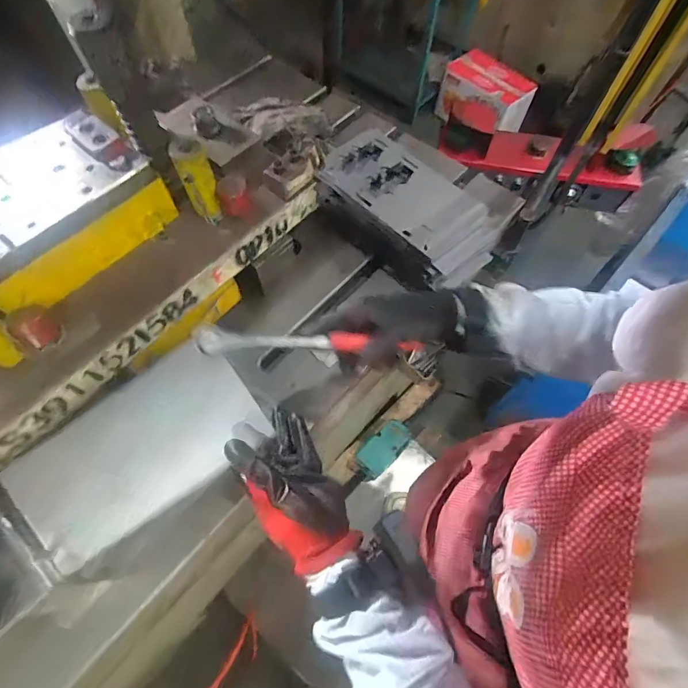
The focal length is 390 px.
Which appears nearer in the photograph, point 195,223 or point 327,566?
point 327,566

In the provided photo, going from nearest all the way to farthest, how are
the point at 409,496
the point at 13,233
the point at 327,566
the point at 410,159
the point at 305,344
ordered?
1. the point at 327,566
2. the point at 305,344
3. the point at 13,233
4. the point at 410,159
5. the point at 409,496

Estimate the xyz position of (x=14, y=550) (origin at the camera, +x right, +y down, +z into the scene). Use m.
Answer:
(-0.317, 0.199, 0.381)

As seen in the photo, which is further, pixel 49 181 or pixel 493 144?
pixel 493 144

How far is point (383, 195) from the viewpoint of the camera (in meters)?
0.646

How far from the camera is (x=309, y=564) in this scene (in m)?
0.331

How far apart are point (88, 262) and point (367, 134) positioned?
49.4cm

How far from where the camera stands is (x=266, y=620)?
1251mm

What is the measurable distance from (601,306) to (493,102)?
224.4 cm

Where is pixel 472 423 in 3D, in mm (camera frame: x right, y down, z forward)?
(459, 284, 1411)

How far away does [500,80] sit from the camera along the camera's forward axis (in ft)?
7.185

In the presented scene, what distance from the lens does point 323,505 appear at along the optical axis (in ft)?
1.180

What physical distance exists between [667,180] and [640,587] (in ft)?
5.020

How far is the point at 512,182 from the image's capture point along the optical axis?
1195 mm

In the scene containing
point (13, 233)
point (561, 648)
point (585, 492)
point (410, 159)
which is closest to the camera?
point (561, 648)

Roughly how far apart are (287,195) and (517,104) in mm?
2265

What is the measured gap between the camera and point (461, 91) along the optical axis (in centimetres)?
231.7

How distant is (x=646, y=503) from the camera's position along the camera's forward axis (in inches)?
7.43

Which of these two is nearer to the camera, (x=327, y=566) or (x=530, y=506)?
(x=530, y=506)

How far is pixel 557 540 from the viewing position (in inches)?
8.60

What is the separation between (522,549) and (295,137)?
0.773 m

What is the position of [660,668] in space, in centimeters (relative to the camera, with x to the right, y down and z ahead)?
(12.6, 12.9, 15.8)

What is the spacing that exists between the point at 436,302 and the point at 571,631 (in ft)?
0.891
